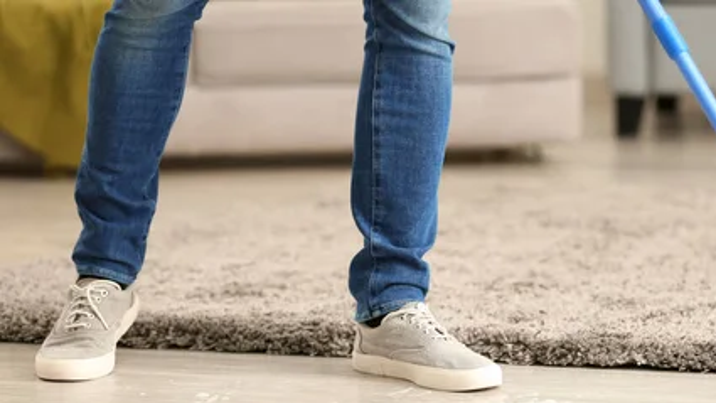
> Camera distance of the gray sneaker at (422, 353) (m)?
4.216 metres
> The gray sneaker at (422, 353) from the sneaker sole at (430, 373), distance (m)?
0.043 metres
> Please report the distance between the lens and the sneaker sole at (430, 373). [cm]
419.3 centimetres
